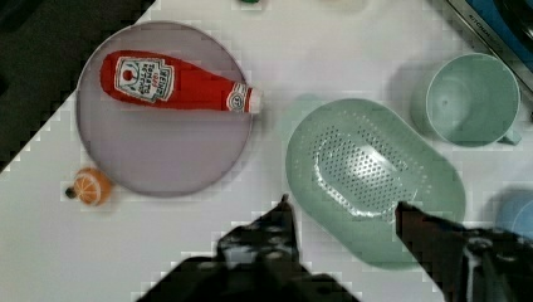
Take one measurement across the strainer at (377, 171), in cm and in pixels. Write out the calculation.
Actual span ~ 17.9 cm
Edge pixels: (326, 229), (414, 131)
Apparent span = sqrt((414 - 326)**2 + (229 - 131)**2) = 132 px
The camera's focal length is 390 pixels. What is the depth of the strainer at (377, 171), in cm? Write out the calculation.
Distance from the camera = focal length * actual span / apparent span = 390 * 17.9 / 132 = 52.9 cm
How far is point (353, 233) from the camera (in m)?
0.534
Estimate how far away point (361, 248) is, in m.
0.523
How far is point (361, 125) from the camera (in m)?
0.540
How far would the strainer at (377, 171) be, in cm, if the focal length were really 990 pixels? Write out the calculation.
Distance from the camera = focal length * actual span / apparent span = 990 * 17.9 / 132 = 134.2 cm
